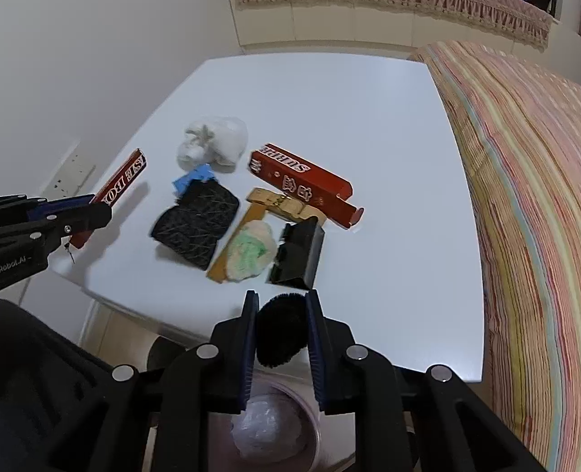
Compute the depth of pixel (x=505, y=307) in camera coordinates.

about 0.265 m

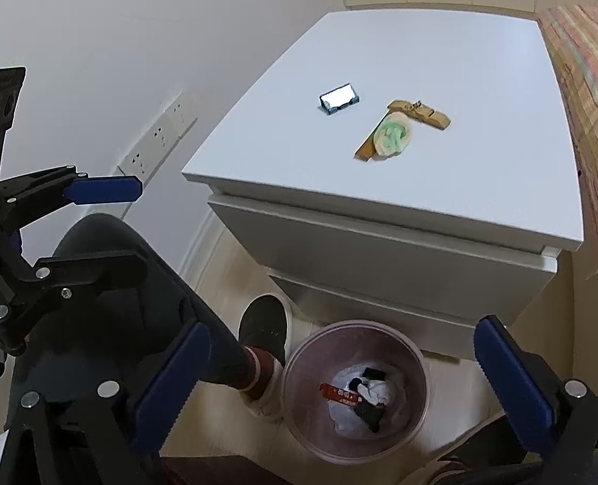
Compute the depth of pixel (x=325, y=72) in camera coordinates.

about 0.329 m

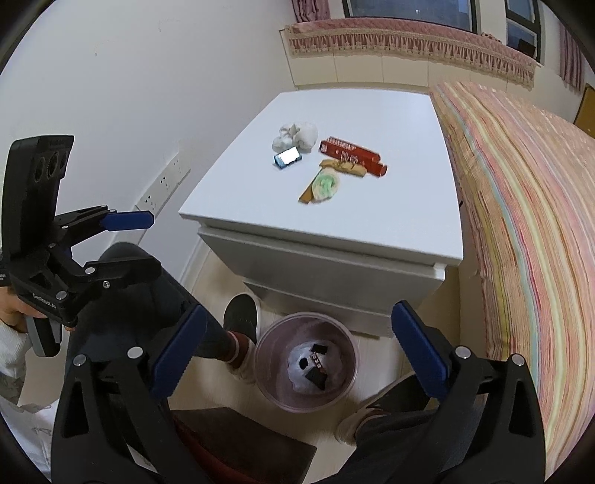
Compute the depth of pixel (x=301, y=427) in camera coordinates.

about 0.465 m

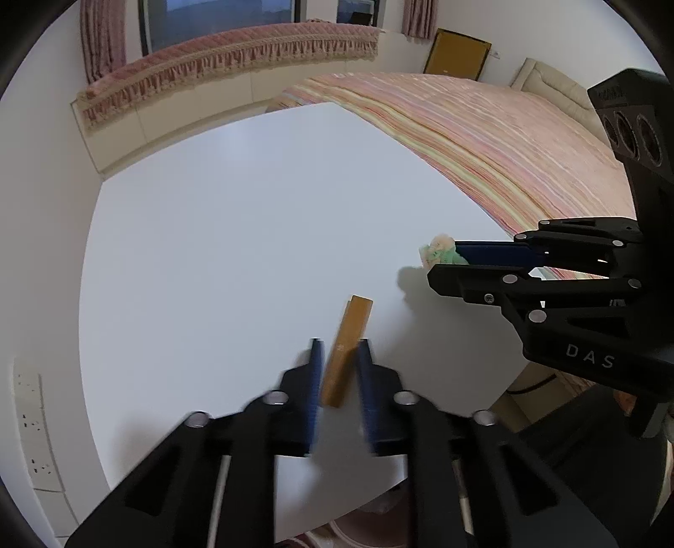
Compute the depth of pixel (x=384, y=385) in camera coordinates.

about 0.089 m

